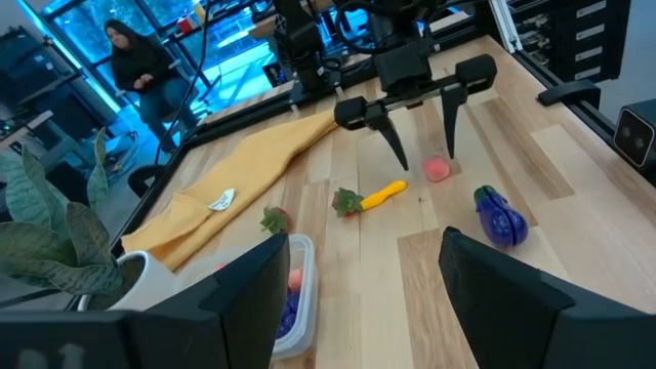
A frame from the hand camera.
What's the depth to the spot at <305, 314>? Around 0.283 m.
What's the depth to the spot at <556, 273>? Around 0.272 m.
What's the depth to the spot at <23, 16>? Around 3.616 m.
